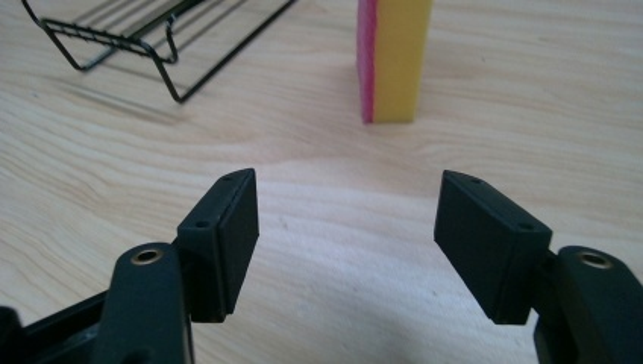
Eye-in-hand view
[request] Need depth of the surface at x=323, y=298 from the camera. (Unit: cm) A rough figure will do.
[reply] 14 cm
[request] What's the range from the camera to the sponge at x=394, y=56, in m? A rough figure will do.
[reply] 0.16 m
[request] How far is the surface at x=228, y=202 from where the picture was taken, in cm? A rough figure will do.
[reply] 8 cm
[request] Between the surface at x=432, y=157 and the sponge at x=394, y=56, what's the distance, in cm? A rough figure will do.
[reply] 6 cm
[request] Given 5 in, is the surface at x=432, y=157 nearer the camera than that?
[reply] no
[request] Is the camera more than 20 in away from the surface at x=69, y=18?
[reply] no
